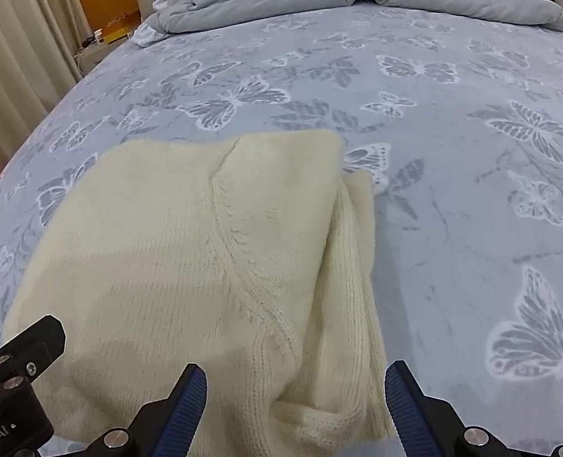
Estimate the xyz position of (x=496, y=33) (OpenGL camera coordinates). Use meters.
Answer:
(0.535, 0.537, -0.652)

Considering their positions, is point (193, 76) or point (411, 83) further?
point (193, 76)

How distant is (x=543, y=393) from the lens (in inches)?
5.83

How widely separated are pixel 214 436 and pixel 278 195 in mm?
139

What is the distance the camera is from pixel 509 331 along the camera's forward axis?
7.17 inches

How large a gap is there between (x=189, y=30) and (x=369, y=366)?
1066mm

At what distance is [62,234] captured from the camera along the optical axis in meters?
0.204

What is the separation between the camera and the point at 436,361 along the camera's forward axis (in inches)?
7.07

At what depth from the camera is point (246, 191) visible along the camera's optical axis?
21.7 cm

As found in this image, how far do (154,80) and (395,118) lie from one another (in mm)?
507

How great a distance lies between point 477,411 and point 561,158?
31.5cm

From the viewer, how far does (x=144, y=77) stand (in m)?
0.673

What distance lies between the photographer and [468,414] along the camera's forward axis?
0.154 meters

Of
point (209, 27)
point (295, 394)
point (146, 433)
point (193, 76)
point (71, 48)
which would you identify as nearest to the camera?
point (146, 433)

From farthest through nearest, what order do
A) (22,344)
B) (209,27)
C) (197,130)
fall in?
(209,27)
(197,130)
(22,344)

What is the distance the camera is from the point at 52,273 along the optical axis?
17.9 centimetres

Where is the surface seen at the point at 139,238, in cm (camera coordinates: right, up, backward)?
(-8.6, -0.4, -19.6)

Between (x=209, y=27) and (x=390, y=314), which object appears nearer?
(x=390, y=314)

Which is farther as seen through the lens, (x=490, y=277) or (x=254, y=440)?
(x=490, y=277)

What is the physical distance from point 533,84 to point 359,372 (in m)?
0.578

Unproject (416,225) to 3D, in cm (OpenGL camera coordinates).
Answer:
(10.5, 0.4, -25.5)

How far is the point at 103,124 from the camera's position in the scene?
1.746 ft

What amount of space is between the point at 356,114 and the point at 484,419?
13.46 inches
